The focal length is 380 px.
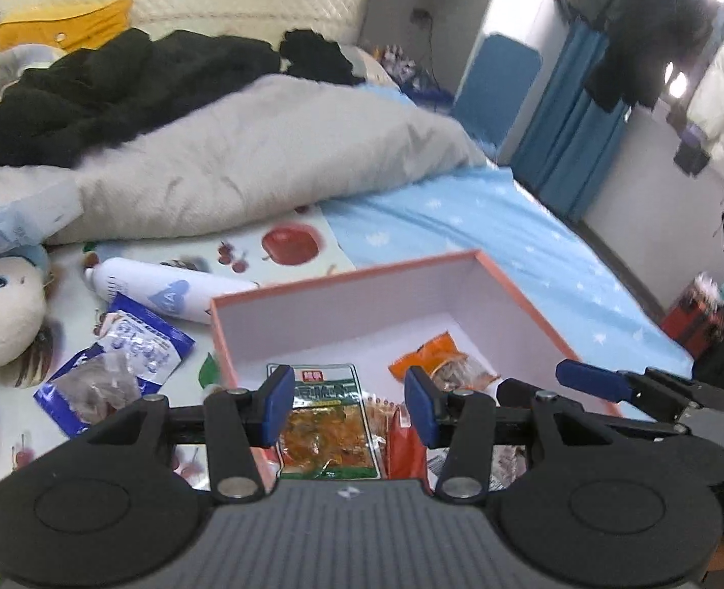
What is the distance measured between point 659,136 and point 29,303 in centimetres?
252.5

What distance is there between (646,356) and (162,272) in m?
0.825

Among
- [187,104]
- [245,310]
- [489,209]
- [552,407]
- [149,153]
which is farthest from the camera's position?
[489,209]

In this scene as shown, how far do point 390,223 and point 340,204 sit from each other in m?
0.094

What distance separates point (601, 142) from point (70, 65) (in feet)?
7.899

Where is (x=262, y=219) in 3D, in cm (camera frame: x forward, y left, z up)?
(58.3, 15.8, 11.9)

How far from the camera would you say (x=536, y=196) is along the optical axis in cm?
225.0

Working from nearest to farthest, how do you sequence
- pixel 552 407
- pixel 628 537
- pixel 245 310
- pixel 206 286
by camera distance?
1. pixel 628 537
2. pixel 552 407
3. pixel 245 310
4. pixel 206 286

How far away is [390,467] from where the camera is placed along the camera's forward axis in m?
0.330

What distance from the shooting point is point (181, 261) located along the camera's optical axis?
0.485 metres

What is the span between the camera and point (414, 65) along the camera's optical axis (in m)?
1.806

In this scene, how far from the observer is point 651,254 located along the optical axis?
1760 millimetres

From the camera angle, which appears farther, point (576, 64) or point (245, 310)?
point (576, 64)

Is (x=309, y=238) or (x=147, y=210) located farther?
(x=309, y=238)

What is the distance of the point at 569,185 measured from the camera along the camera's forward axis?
2030 millimetres

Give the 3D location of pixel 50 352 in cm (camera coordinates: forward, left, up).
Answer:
(33.3, 36.5, -7.1)

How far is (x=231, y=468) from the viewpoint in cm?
6.6

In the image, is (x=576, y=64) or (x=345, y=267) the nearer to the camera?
(x=345, y=267)

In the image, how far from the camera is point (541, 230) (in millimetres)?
815

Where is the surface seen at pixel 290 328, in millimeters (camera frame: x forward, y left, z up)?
(398, 76, -36)

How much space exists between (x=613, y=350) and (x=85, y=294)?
32.96 inches

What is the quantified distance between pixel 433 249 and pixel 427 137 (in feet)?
0.903

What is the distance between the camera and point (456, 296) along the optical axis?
0.519 m
